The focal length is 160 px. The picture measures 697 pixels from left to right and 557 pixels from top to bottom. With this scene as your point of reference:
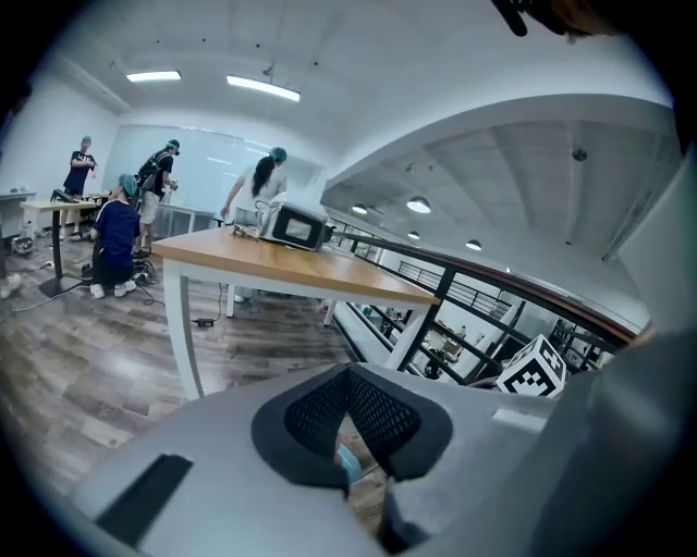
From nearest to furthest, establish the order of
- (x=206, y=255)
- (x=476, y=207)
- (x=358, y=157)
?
(x=206, y=255), (x=358, y=157), (x=476, y=207)

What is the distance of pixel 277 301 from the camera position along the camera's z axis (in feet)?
5.813

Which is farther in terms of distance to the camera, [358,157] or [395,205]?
[395,205]

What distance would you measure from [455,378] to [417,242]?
7573 millimetres

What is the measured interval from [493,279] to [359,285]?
70.4 cm

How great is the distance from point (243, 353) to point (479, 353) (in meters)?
1.388

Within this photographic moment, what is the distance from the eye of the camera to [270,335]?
3.979ft

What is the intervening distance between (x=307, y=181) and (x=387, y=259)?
18.412 ft

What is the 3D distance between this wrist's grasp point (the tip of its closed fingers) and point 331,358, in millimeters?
1235

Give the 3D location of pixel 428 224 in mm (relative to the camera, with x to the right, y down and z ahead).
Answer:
(3595, -2482, 6707)

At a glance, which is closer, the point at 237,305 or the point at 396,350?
the point at 396,350

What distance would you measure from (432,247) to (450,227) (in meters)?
1.115

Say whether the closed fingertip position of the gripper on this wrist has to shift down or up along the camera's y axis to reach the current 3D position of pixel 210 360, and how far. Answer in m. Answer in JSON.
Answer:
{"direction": "down", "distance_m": 0.429}

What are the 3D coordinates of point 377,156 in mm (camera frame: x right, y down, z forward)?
(399, -1675, 1894)

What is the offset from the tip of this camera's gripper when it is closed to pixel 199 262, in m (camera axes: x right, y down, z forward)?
(-0.350, -0.094, 0.197)

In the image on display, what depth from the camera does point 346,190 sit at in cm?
593.1

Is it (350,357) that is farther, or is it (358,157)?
(358,157)

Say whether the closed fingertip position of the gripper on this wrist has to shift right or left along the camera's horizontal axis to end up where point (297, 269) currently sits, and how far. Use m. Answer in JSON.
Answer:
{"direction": "left", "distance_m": 0.145}

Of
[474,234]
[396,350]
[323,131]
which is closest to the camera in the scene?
[396,350]

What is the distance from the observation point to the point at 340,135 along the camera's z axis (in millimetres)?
2957

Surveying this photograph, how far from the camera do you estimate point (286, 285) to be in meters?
0.420

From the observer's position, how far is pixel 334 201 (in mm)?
6059

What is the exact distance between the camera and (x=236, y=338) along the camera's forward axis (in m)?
1.024

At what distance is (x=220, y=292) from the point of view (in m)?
1.497

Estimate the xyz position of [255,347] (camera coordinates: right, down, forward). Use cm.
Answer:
(-64.9, 47.6, 102.8)

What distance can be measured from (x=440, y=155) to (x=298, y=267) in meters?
4.266

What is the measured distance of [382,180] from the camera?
4880 millimetres
